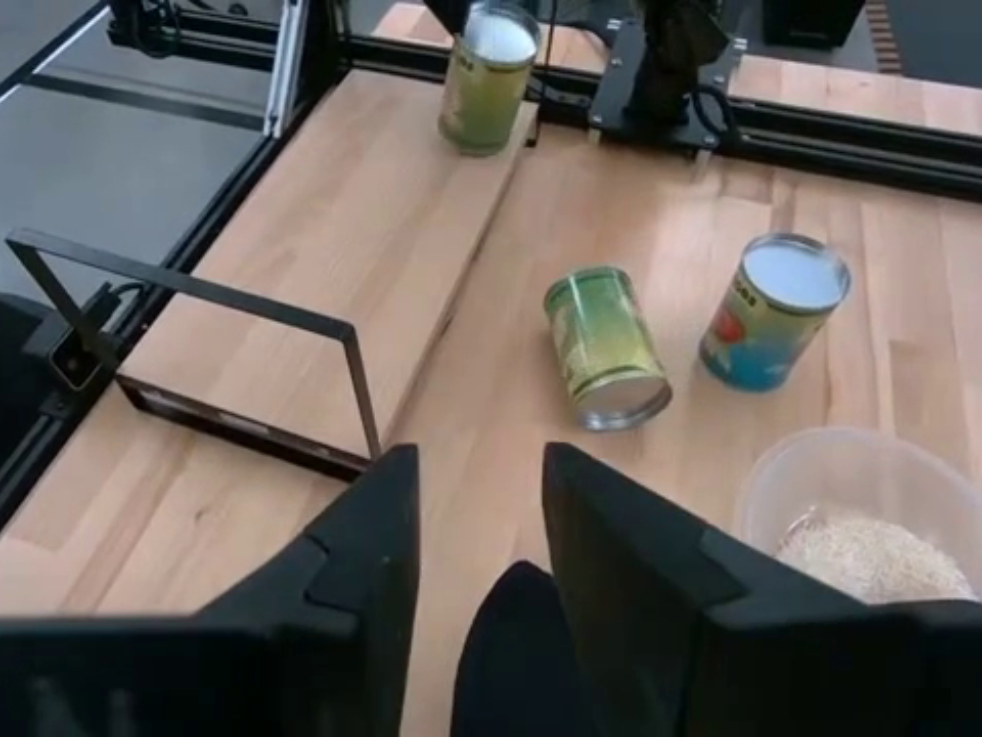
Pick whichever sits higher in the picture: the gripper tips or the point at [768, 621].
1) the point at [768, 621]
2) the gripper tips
2)
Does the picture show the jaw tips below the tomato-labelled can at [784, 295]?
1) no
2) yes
2)
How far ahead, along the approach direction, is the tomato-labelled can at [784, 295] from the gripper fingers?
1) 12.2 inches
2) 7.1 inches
1)
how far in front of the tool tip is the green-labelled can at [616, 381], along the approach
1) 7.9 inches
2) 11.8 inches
2)
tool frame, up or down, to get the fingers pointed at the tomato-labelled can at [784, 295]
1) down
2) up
1)
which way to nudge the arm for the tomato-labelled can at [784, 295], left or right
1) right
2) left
1)
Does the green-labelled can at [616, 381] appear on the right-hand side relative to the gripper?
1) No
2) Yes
2)
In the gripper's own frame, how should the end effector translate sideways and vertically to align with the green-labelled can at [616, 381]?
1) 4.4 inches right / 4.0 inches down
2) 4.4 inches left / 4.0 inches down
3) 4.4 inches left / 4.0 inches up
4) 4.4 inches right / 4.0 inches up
1)
